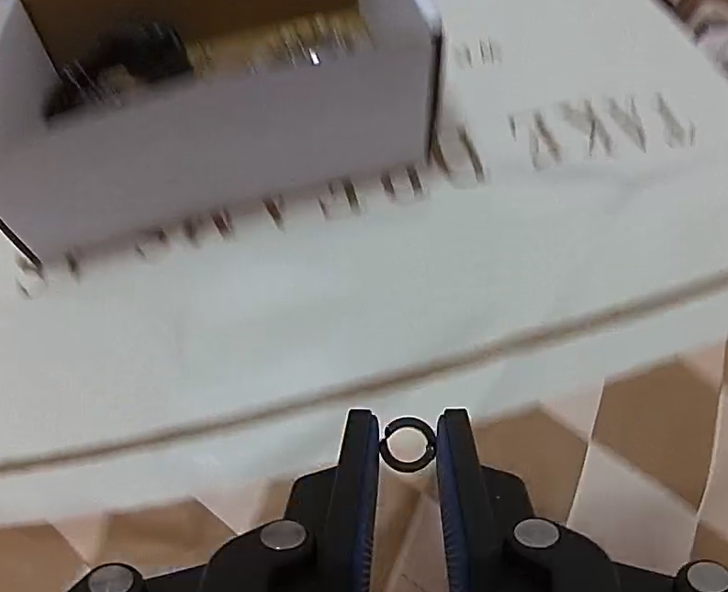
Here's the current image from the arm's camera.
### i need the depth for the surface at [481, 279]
around 0.207 m

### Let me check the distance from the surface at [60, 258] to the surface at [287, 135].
around 0.114 m

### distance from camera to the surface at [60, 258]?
around 0.218 m

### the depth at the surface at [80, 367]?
around 0.197 m

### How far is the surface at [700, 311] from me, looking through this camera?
around 0.197 m

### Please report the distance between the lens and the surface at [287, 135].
around 0.195 m

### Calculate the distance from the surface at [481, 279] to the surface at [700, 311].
around 0.092 m

